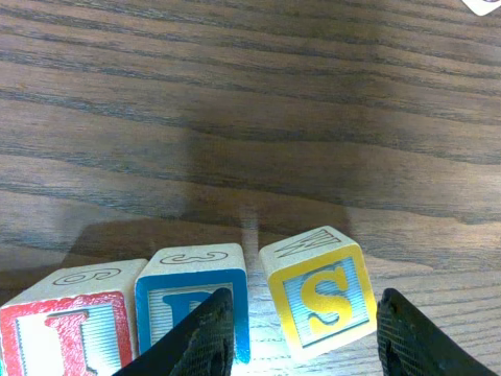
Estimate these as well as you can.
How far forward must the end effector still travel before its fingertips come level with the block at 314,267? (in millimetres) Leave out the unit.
9
